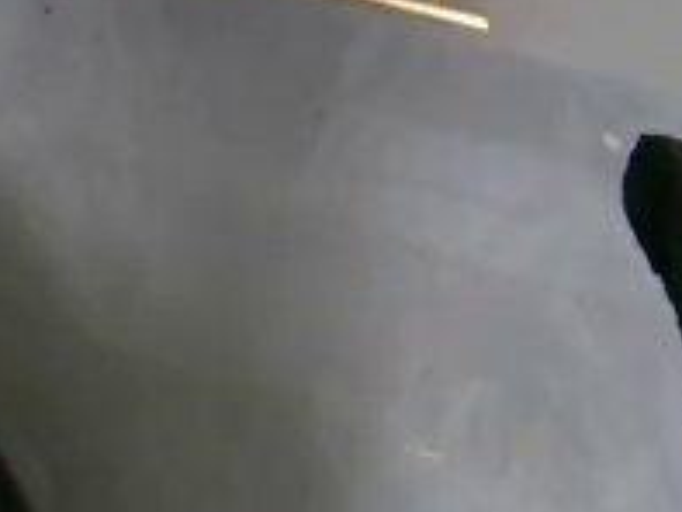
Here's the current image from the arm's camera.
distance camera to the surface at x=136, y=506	685 millimetres.
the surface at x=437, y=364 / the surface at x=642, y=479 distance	130 millimetres.
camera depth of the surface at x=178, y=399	693 millimetres.
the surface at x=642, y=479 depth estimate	703 millimetres.
